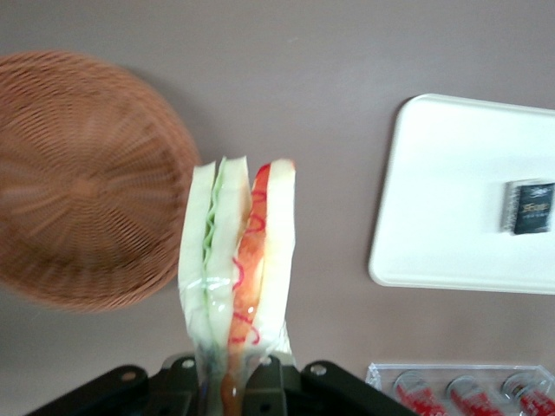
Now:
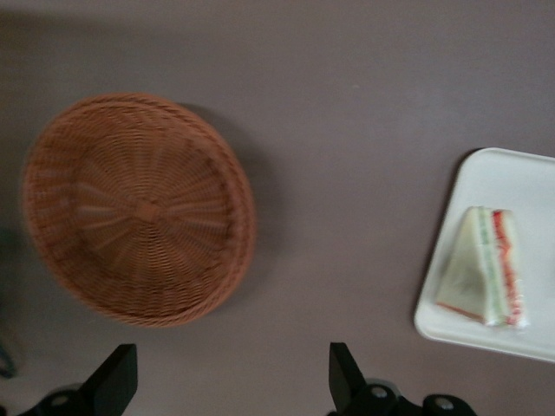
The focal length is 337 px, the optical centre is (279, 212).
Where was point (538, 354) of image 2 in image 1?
[478, 285]
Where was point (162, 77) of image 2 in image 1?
[84, 38]
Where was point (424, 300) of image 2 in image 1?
[376, 249]
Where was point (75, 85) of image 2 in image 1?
out of view
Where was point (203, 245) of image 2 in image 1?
[151, 217]
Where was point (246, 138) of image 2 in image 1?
[186, 100]
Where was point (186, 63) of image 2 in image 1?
[109, 21]
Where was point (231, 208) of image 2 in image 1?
[177, 174]
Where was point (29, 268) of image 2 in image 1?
out of view
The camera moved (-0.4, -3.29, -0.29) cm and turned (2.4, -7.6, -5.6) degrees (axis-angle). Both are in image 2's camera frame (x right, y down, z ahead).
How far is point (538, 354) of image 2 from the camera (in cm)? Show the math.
Same point in image 1: (478, 285)
Lens distortion: small
With the camera's turn undone = (478, 285) rotated by (-2.4, 7.6, 5.6) degrees = (537, 331)
Shift in y = 331 - 354 = -23 px
Pixels from centre = 331 - 212 = 119 px
Depth = (focal length * move down - pixels from centre * move ahead) / shift = (337 * (-3.29) - 119 * (-0.29)) / (-23) = (-1108.73 - (-34.51)) / (-23) = -1074.22 / (-23) = 46.7 cm
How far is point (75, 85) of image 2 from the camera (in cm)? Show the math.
Same point in image 1: out of view, so can't triangulate
Estimated depth: about 43.1 cm
